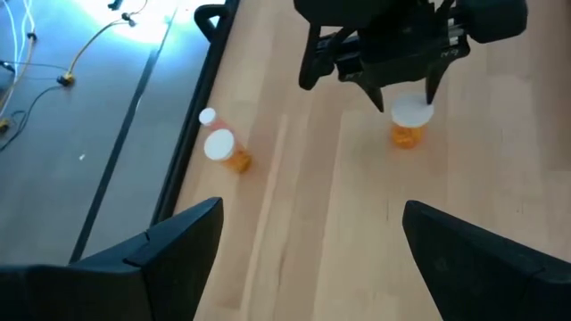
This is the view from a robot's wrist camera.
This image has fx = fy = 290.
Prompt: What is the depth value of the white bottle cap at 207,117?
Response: approximately 16.5 inches

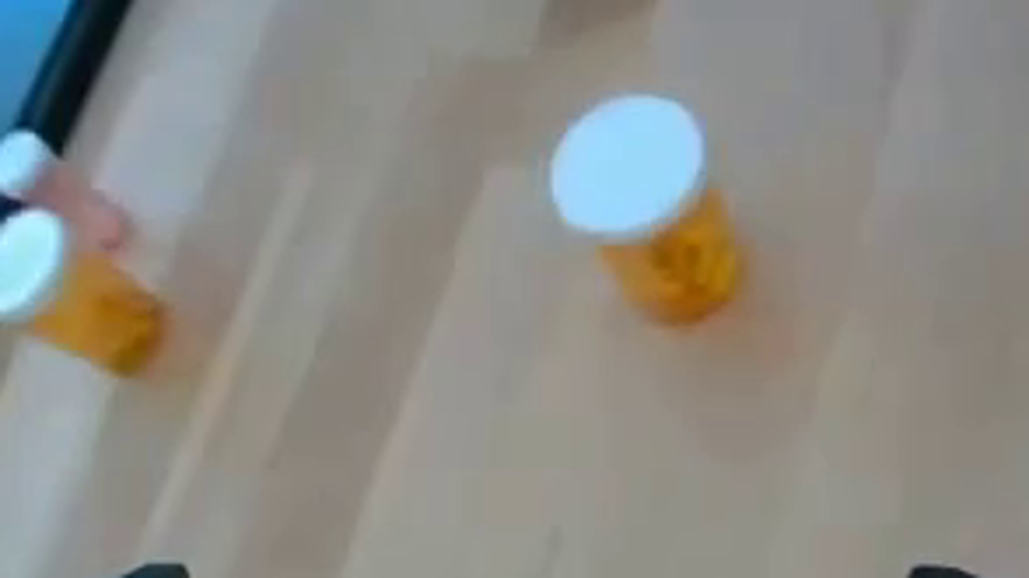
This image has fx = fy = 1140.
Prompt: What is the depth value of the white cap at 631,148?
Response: approximately 12.7 inches

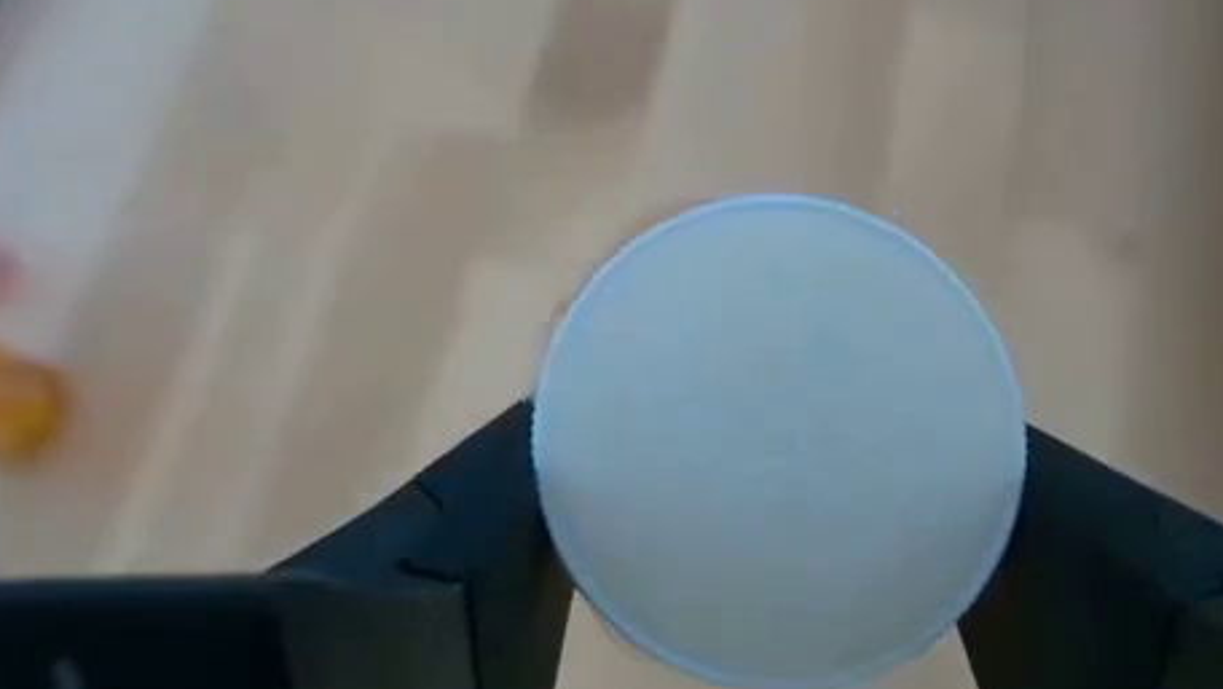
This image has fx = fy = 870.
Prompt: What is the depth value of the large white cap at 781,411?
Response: approximately 3.1 inches

